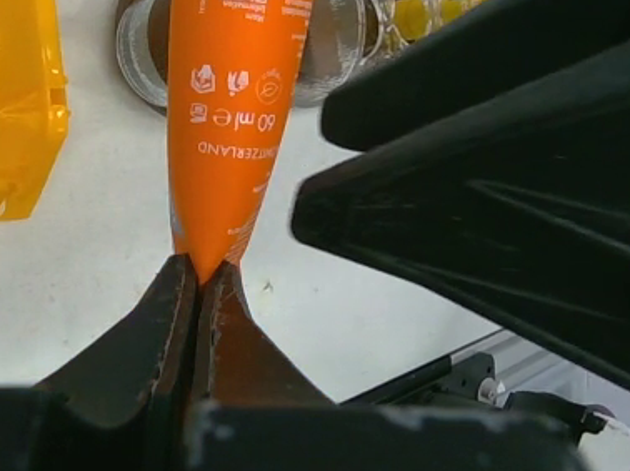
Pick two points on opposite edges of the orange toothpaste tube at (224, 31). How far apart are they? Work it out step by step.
Real span ≈ 2.6 cm
Edge pixels: (171, 24), (303, 42)
Apparent span = √((303 - 171)² + (42 - 24)²) = 133 px
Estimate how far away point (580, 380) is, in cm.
72.9
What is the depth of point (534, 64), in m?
0.151
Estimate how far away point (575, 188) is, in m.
0.108
